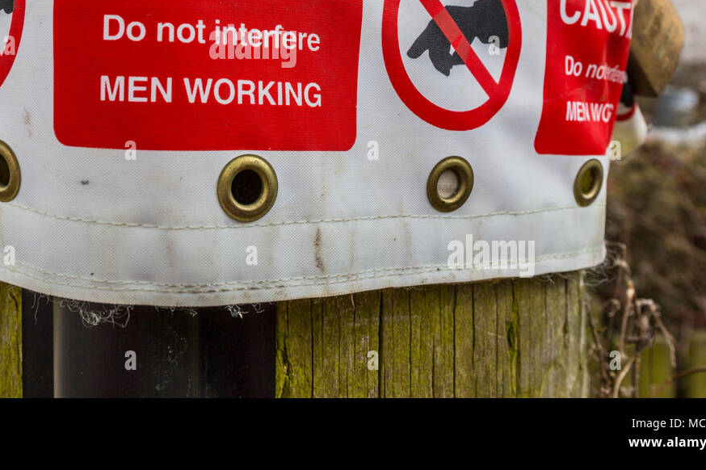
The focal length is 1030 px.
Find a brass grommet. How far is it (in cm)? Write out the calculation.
Pixel: (246, 187)
Edge pixels: (239, 220), (254, 155)
Apparent size = √((254 - 239)² + (220 - 155)²) = 67 px
Real size ≈ 2.3 cm
Depth = focal length × real size / apparent size = 1030 × 2.3 / 67 = 35.4 cm
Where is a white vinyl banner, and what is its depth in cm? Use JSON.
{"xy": [255, 29], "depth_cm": 36.2}
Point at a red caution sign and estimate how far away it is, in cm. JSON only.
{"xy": [203, 18], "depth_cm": 35.3}
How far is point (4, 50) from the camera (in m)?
0.371
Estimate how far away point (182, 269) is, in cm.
34.8
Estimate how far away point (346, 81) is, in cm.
38.0
